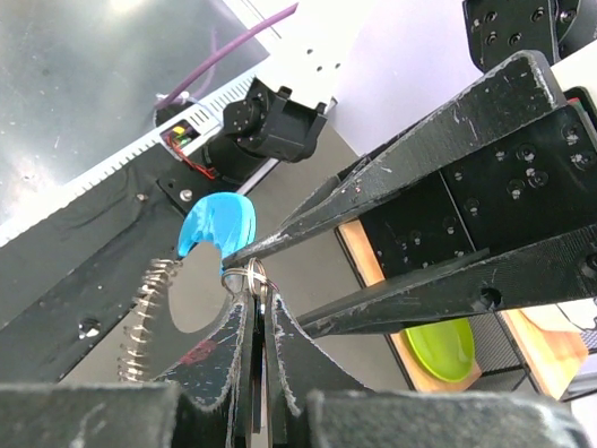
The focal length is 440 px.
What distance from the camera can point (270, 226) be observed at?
566 millimetres

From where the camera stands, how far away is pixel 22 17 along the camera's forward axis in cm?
46.8

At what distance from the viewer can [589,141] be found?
0.135 meters

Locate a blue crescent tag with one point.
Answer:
[215, 222]

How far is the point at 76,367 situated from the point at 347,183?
0.316 metres

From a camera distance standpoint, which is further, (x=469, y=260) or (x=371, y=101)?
(x=371, y=101)

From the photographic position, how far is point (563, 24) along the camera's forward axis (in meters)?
0.224

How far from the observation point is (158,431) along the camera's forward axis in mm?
31

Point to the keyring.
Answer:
[248,274]

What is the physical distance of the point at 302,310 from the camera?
0.538m

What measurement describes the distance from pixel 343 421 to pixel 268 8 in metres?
0.800

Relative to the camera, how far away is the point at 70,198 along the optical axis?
41.4 cm

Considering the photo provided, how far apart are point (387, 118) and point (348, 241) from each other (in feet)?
0.846

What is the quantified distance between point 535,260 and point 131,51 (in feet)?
1.767

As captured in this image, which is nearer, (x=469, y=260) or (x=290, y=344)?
(x=290, y=344)

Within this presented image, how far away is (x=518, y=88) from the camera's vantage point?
13.7 cm

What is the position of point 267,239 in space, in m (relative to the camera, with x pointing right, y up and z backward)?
(-0.011, -0.006, -0.158)

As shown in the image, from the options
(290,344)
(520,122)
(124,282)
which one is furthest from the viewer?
(124,282)

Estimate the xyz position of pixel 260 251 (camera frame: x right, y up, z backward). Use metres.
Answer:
(-0.014, -0.010, -0.157)

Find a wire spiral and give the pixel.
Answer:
(144,310)
